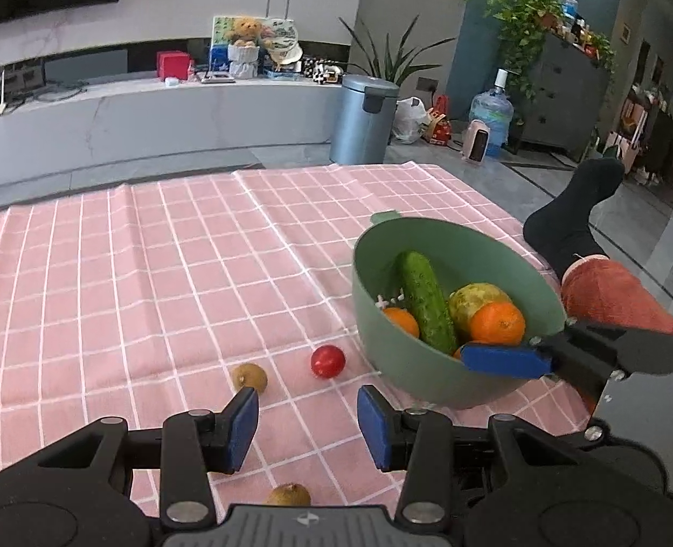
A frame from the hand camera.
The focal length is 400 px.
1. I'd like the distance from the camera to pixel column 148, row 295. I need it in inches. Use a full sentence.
The distance between the lens and pixel column 148, row 295 is 14 in.
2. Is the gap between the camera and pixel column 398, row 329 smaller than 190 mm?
no
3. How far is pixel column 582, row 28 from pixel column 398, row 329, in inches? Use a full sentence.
The 3D distance between pixel column 582, row 28 and pixel column 398, row 329 comes to 137 in.
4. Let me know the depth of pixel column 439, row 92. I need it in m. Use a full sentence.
Pixel column 439, row 92 appears at a camera distance of 2.39 m.
